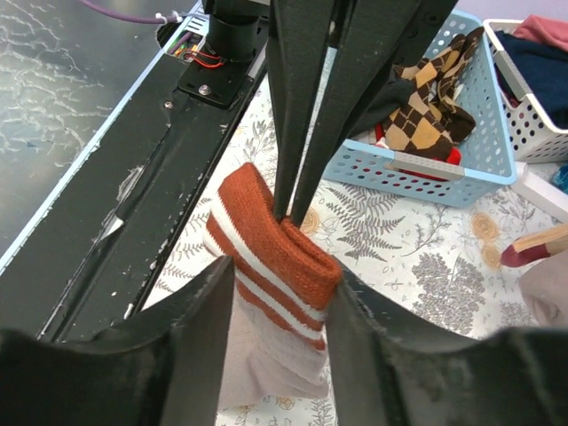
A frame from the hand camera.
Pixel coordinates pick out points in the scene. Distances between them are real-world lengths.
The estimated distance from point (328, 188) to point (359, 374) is 398 mm.
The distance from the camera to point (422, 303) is 420 mm.
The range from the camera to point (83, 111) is 438 mm.
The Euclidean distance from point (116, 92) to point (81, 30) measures 117 mm.
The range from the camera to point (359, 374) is 74 mm.
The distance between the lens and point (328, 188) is 465 mm.
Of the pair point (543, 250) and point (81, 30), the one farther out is point (81, 30).
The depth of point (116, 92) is 461 mm.
